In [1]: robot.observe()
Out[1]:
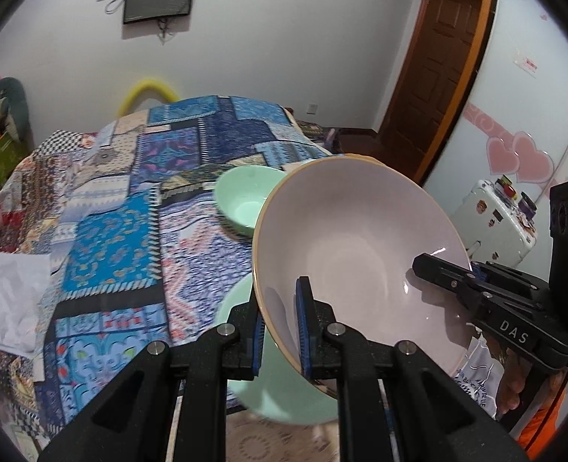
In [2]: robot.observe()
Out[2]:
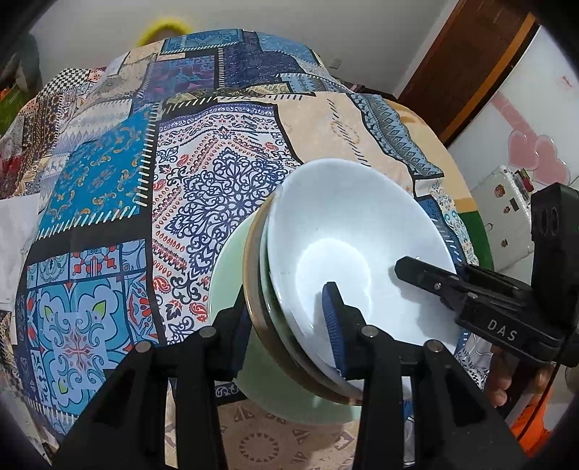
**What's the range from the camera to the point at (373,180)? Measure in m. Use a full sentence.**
The point at (373,180) is at a depth of 0.15 m.

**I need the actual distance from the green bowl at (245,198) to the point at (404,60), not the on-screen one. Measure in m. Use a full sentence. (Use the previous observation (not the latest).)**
The estimated distance from the point at (404,60) to the green bowl at (245,198) is 2.25 m.

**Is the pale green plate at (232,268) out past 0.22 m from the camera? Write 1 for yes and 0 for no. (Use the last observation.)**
0

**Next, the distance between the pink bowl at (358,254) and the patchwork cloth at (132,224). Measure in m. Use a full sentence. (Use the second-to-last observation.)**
Between the pink bowl at (358,254) and the patchwork cloth at (132,224), the distance is 0.34 m.

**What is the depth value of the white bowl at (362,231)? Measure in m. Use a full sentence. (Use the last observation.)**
The white bowl at (362,231) appears at a camera distance of 0.16 m.

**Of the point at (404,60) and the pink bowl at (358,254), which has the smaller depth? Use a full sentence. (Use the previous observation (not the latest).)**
For the point at (404,60) versus the pink bowl at (358,254), closer to the camera is the pink bowl at (358,254).

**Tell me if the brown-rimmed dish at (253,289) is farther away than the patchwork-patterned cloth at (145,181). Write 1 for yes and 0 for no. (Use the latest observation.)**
0

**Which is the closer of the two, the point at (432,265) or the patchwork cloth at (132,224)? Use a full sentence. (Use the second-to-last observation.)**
Of the point at (432,265) and the patchwork cloth at (132,224), the shallower in depth is the point at (432,265).

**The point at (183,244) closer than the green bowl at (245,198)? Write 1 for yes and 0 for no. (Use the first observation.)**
1

